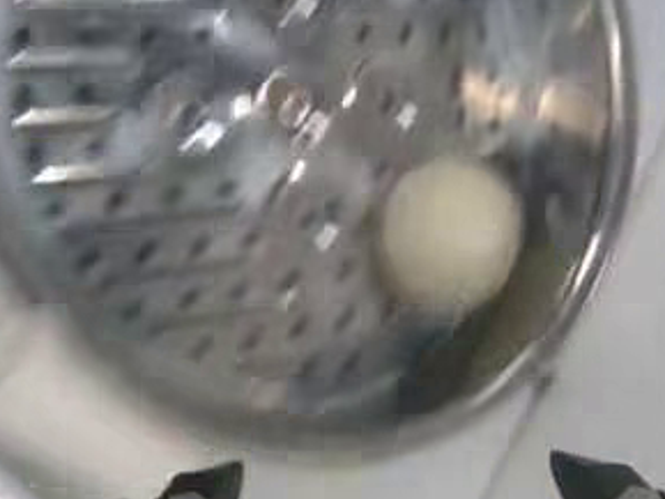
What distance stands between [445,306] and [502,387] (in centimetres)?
5.0

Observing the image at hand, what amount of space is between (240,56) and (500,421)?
38.4cm

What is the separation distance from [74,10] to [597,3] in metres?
0.232

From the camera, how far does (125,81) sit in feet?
1.080

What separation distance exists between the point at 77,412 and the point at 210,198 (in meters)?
0.195

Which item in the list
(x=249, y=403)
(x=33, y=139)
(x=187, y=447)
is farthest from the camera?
(x=187, y=447)

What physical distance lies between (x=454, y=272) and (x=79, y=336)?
0.169 meters

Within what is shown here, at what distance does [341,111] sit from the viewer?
372 mm

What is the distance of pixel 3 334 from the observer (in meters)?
0.442

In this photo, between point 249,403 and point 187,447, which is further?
point 187,447

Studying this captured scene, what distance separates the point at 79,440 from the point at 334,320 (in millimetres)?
196

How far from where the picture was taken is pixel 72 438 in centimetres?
45.9

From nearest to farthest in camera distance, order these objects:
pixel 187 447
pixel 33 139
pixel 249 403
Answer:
pixel 33 139
pixel 249 403
pixel 187 447

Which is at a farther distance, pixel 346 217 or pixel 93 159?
pixel 346 217

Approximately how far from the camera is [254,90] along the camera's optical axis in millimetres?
353

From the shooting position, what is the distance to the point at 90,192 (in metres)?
0.323

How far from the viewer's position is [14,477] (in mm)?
445

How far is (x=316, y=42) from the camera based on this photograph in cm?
36.5

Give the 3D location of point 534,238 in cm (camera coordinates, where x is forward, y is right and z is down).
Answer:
(38.6, 10.4, -0.6)

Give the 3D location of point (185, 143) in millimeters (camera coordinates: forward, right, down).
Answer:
(341, -64, -46)

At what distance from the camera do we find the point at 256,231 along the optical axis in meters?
0.356

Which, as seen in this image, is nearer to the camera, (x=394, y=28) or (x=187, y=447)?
(x=394, y=28)

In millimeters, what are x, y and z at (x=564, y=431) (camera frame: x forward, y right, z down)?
(579, 182, 143)
